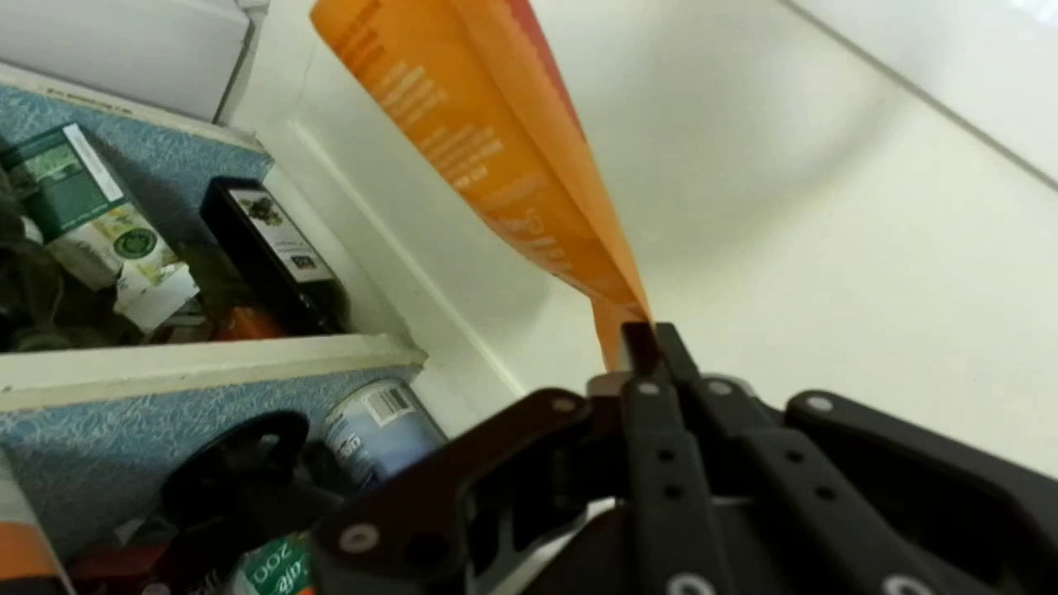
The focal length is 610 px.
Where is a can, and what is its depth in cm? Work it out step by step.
Location: (382, 434)
Edges: (338, 460), (420, 402)
Span in the image = √((420 - 338)² + (460 - 402)²) = 100 px
Physical span ≈ 8.4 cm
Depth = focal length · physical span / span in the image = 610 · 8.4 / 100 = 51.2 cm
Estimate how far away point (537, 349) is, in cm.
48.6
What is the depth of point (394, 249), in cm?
56.1
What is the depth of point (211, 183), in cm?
64.8
